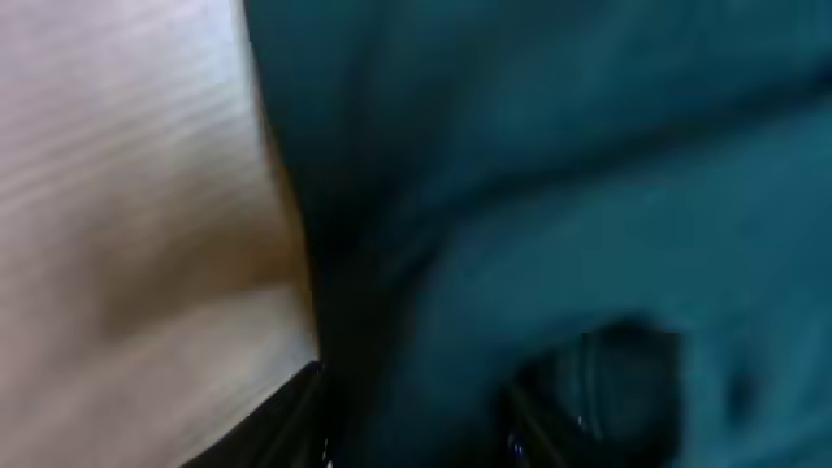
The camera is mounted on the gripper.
Only counting the approach direction, the fabric at x=559, y=163 is forward of the fingertip plane by 6.5 cm.
Lining up the fingers on the fabric at x=559, y=163 means moving them 4.8 cm to the right and 3.2 cm up.
